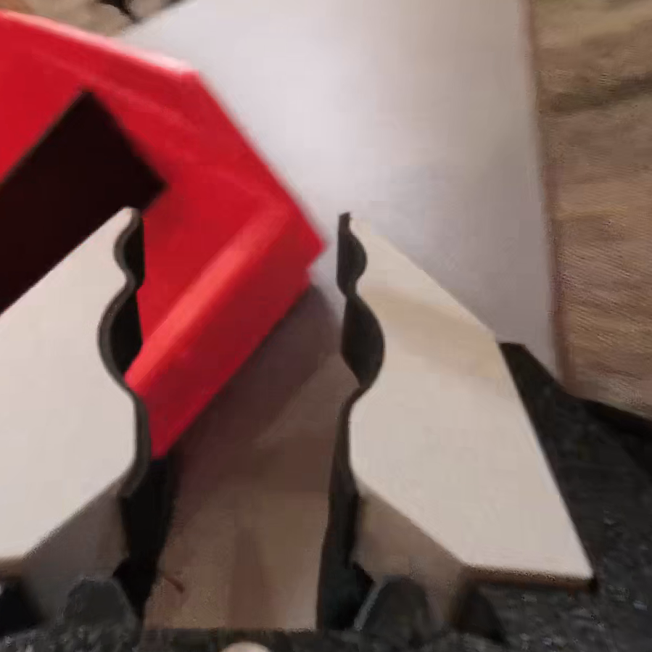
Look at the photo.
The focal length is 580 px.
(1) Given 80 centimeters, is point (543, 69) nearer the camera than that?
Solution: no
